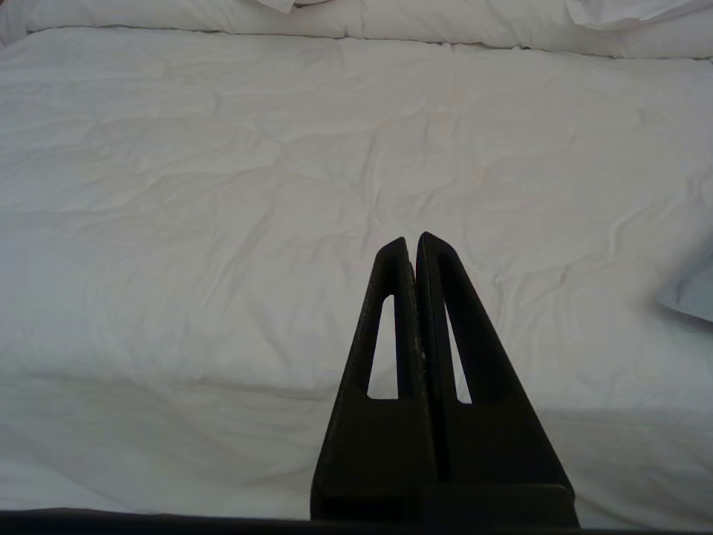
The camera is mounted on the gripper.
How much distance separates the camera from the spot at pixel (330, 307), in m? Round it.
approximately 0.47 metres
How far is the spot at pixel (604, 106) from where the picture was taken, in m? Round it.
approximately 0.90 metres
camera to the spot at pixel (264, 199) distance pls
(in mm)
approximately 608 millimetres
